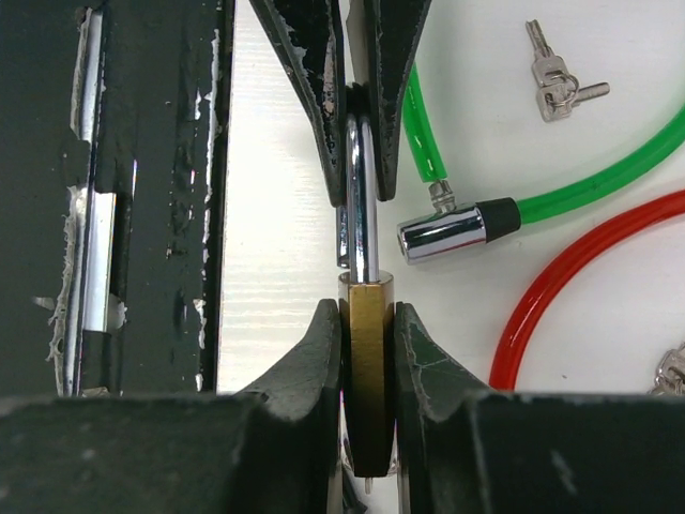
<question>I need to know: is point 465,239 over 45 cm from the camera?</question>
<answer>no</answer>
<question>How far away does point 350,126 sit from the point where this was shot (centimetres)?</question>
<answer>about 13 cm</answer>
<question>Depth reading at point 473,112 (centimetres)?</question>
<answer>about 24 cm</answer>
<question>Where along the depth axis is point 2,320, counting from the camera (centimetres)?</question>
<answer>about 23 cm</answer>
